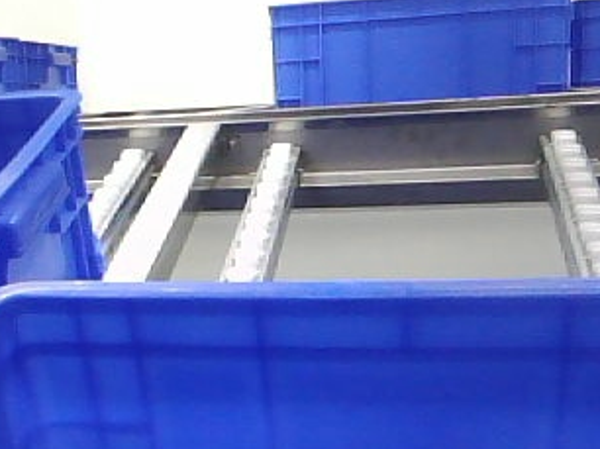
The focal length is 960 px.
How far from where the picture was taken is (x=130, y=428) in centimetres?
50.1

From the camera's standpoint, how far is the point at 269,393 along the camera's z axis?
0.481m

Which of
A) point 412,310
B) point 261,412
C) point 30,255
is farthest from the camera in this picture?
point 30,255

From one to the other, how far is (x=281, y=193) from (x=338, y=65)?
0.535 meters

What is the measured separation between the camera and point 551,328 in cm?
45.1

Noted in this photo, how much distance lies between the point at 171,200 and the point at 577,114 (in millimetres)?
467

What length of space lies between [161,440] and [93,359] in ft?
0.193

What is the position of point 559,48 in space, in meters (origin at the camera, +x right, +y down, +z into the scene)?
(0.373, -0.253, 1.489)

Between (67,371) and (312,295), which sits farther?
(67,371)

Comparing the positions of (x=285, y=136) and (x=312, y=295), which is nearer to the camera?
(x=312, y=295)

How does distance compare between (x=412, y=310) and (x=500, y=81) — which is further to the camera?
(x=500, y=81)

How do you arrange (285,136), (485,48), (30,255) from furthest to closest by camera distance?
1. (485,48)
2. (285,136)
3. (30,255)

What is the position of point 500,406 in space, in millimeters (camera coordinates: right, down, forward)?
(95, 88, 472)

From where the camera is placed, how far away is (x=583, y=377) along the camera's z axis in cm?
46.1

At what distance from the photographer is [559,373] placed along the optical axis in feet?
1.513

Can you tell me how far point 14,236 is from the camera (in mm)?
609

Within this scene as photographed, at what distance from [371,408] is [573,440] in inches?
3.77

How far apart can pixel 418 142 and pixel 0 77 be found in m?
0.894

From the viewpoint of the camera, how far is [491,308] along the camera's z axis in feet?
1.476

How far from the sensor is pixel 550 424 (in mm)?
475

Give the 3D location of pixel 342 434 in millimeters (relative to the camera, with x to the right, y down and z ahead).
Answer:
(21, 106, 489)

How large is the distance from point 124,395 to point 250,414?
6.6 cm

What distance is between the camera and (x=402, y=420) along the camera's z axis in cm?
48.1
